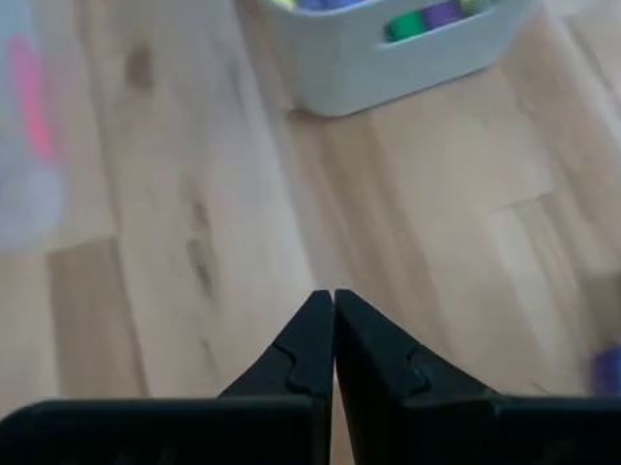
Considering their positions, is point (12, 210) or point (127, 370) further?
point (12, 210)

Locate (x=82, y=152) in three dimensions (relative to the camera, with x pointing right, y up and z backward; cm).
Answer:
(-13.1, 4.6, -23.9)

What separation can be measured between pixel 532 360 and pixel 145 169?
0.703 feet

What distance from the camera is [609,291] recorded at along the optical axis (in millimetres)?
198

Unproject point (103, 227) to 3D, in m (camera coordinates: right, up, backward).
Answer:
(-0.111, 0.003, -0.224)

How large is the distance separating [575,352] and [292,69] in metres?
0.18

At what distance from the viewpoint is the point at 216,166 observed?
0.23 meters

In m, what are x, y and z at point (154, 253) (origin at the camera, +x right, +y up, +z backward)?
(-0.081, -0.011, -0.218)

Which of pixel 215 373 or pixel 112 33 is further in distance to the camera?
pixel 112 33

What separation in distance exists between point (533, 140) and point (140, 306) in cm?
21.7

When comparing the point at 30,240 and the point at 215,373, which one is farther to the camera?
the point at 30,240

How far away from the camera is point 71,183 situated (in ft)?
0.77

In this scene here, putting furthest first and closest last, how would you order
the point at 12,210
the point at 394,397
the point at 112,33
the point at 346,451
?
the point at 112,33
the point at 12,210
the point at 346,451
the point at 394,397

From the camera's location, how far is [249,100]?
0.24m

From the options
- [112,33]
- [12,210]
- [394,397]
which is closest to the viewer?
[394,397]

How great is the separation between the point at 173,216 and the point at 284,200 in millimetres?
60

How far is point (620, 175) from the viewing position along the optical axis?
8.48 inches

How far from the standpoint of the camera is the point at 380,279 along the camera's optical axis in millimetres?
206

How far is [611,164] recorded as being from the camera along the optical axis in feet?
0.71

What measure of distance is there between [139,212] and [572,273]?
21.7cm

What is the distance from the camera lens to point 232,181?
22.8cm

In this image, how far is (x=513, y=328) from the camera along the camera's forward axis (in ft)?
0.64

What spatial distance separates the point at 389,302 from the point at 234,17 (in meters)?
0.20
